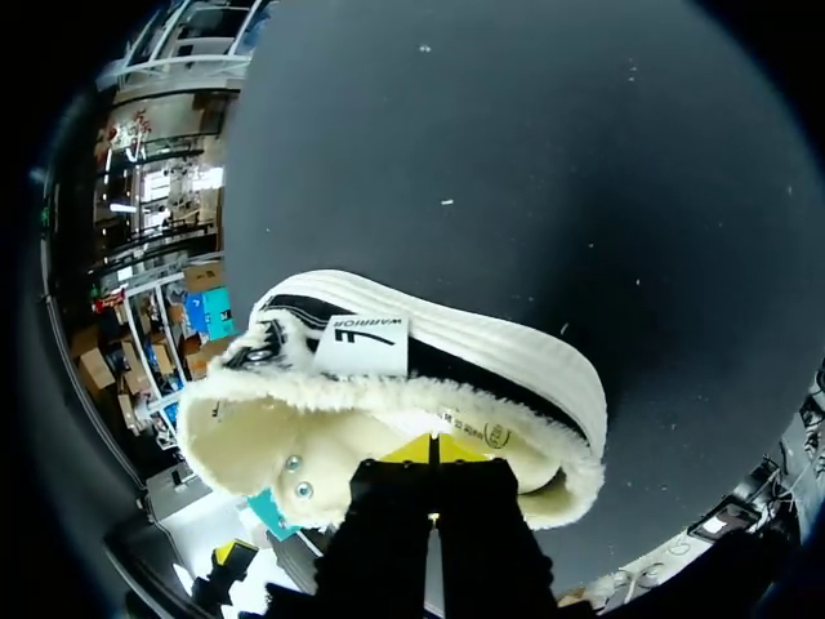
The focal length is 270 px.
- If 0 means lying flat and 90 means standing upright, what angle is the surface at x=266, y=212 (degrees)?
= 0
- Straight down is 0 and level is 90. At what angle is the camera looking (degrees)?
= 43
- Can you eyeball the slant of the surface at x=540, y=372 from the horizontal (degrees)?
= 62
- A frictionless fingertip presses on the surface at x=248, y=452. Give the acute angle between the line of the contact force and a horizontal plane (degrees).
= 18
